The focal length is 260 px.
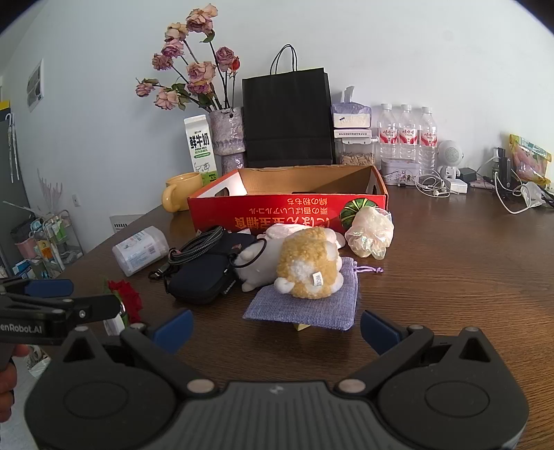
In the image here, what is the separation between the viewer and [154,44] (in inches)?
27.90

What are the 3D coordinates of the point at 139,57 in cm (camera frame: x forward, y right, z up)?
(74.8, -59.1, 82.4)

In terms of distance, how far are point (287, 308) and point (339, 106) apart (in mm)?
565

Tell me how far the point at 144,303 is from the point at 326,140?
1.935ft

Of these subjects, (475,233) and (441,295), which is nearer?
(441,295)

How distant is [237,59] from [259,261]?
550mm

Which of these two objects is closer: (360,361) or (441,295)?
(360,361)

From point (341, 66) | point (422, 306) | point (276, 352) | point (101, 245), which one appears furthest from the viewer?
point (341, 66)

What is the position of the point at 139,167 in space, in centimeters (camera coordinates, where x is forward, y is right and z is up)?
(102.1, -63.8, 37.9)

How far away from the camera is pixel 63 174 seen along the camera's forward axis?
4.054 feet

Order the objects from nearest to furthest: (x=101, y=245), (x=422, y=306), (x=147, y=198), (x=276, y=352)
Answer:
(x=276, y=352) < (x=422, y=306) < (x=101, y=245) < (x=147, y=198)

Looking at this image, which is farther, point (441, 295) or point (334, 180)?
point (334, 180)

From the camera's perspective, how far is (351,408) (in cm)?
4.6

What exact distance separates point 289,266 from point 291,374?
0.091 m

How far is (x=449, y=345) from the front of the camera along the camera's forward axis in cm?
7.0

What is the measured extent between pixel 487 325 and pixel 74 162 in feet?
6.066

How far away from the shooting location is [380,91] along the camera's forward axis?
618 millimetres

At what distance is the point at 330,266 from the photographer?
0.712ft

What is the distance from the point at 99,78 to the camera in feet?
2.734

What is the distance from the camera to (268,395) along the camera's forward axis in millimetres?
51

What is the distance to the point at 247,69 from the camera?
0.691 metres

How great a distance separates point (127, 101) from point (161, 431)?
127.1cm

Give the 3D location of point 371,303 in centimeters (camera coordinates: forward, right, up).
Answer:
(25.3, 9.8, -5.6)
